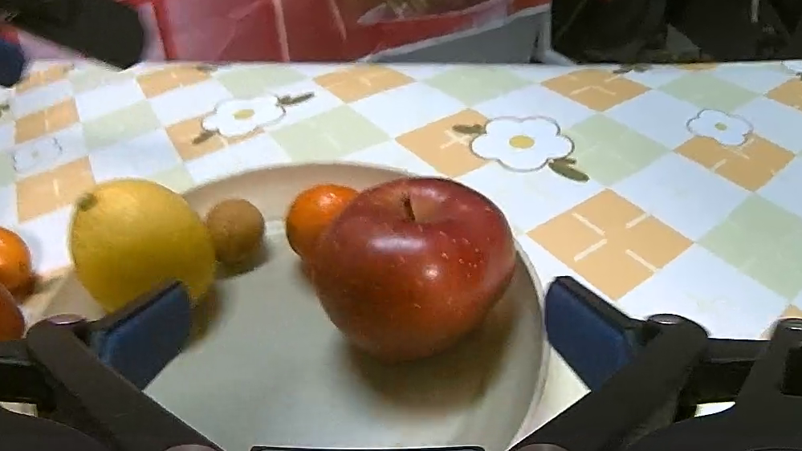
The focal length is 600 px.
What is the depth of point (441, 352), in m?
0.205
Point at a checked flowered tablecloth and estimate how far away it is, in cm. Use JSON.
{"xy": [635, 241], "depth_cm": 24.6}
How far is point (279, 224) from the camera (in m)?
0.274
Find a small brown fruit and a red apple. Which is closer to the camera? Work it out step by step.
Small brown fruit: at (235, 224), depth ≈ 25.0 cm
Red apple: at (418, 264), depth ≈ 17.4 cm
Compare the depths: 17.4 < 25.0
Answer: red apple
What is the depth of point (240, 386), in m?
0.204
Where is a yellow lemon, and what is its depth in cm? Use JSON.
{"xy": [137, 241], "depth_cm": 20.5}
